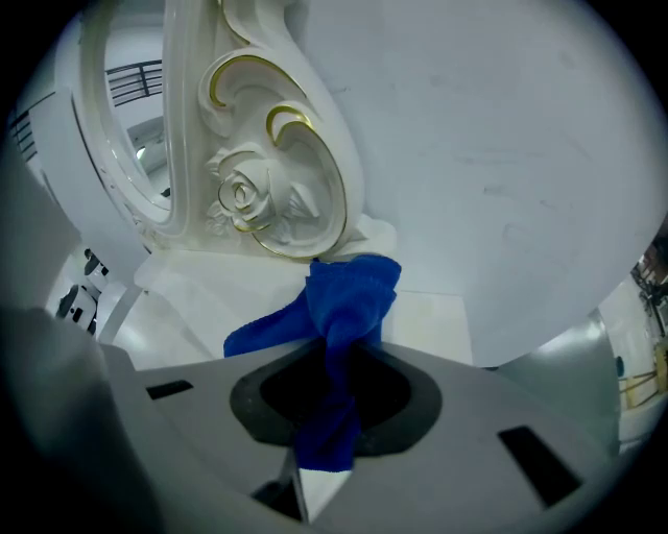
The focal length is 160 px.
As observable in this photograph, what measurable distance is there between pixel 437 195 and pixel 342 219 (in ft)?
0.27

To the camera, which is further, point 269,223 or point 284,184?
point 269,223

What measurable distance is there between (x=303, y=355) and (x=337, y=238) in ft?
0.31

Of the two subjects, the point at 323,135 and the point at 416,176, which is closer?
the point at 323,135

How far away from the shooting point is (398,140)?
9.5 cm

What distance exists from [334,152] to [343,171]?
13 mm

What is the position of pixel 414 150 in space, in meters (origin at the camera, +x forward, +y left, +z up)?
(0.097, -0.060, 0.087)

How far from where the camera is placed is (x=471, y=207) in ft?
0.35

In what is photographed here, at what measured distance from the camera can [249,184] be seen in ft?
0.34

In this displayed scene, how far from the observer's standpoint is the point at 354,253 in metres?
0.14

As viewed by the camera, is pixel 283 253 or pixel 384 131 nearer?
pixel 384 131

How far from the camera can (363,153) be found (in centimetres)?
10.8

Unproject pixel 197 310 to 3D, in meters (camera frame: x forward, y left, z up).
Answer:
(0.165, 0.182, -0.060)

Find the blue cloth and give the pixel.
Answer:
(350, 296)

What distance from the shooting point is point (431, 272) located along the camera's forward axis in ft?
0.52

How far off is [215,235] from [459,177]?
300 millimetres

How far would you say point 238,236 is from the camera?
18.7cm

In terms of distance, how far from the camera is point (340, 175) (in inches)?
3.71
